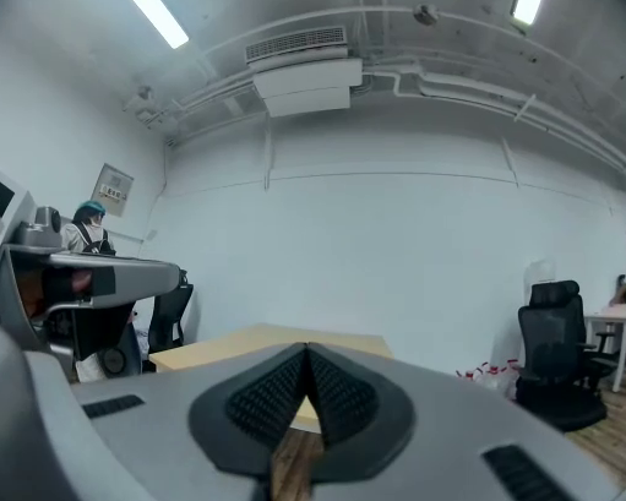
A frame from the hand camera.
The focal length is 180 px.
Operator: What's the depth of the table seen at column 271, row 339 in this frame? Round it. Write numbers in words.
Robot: Eighty-nine centimetres
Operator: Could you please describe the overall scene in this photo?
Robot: This is a wide, distorted view of an indoor workspace with a large plain wall, exposed pipes and an air-conditioning unit near the ceiling. A flat tan surface lies beyond the gripper, with office chairs on both sides of the room. A person wearing something teal on their head is at the left, beside some grey equipment.
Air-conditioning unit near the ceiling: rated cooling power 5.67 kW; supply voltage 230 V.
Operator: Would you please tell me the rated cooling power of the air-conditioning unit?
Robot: The air-conditioning unit's rated cooling power is 5.67 kW.
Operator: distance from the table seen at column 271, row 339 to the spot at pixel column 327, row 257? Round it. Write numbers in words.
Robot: Sixty-eight centimetres
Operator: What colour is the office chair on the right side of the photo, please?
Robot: The office chair on the right is black.
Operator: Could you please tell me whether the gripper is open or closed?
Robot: It looks closed, tips together.
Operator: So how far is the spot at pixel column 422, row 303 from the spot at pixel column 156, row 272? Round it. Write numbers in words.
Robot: One hundred thirty-seven centimetres
